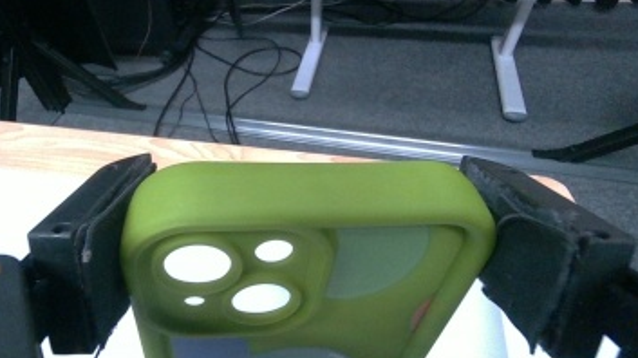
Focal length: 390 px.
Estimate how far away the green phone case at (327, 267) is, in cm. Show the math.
True span ≈ 7.0 cm
Edge pixels: (123, 269), (481, 266)
Apparent span = √((481 - 123)² + (269 - 266)²) = 358 px
Depth = focal length × true span / apparent span = 390 × 7.0 / 358 = 7.6 cm
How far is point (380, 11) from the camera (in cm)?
190.0
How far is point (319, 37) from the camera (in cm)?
168.0
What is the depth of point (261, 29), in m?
1.872
